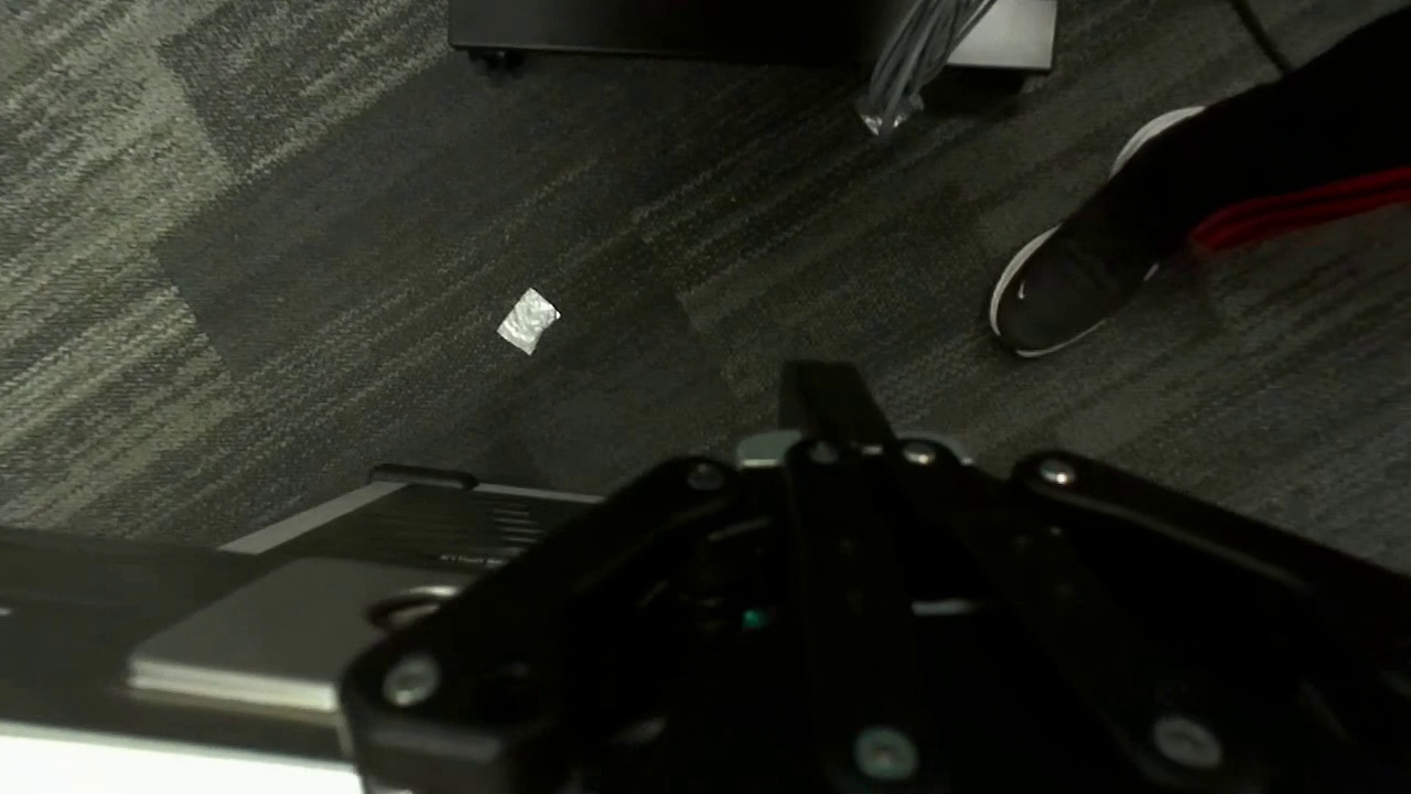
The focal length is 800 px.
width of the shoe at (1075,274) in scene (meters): 0.115
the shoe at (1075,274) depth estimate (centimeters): 84.1
